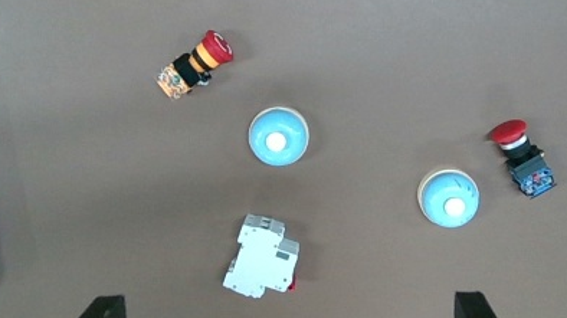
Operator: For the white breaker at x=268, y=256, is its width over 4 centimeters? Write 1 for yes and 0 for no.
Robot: 1
